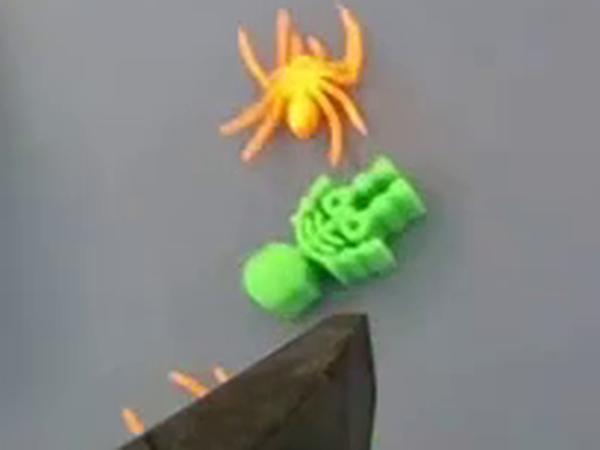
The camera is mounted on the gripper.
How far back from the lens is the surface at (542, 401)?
roughly 0.162 m
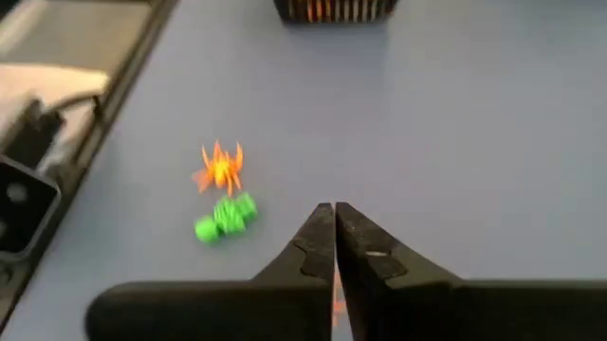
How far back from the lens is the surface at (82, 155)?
roughly 0.198 m
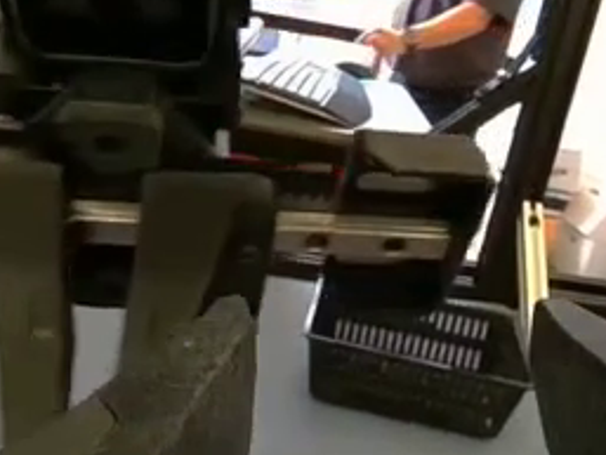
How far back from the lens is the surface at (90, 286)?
roughly 0.180 m
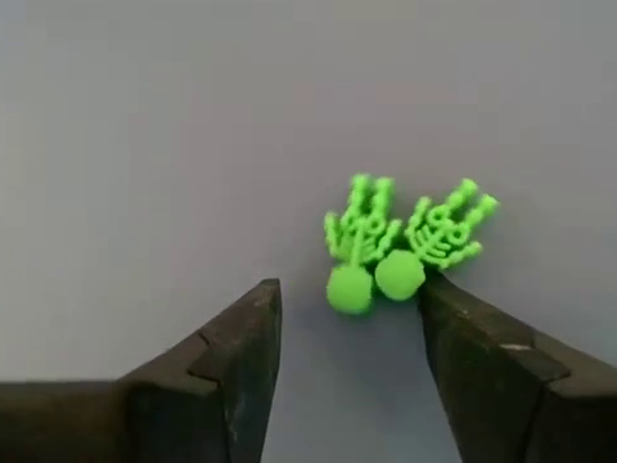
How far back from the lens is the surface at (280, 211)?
roughly 0.118 m
